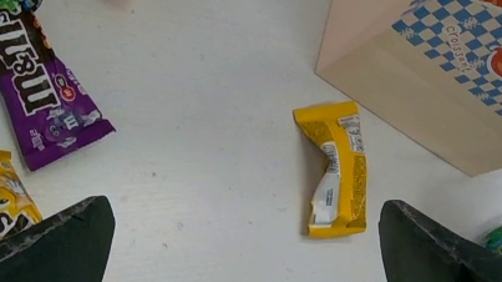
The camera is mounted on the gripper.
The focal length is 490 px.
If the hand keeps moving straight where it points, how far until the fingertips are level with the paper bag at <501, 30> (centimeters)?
25.5 cm
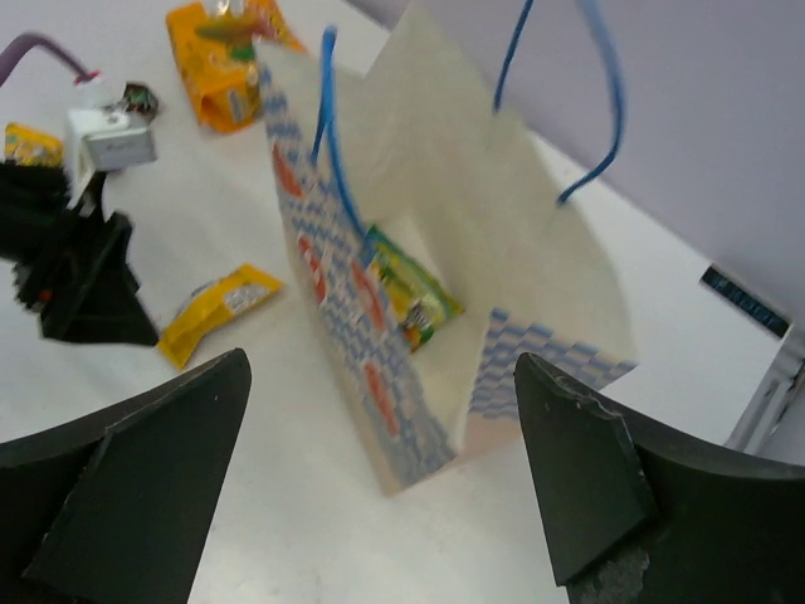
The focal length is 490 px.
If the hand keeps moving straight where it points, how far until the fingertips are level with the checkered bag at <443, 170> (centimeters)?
28.2 cm
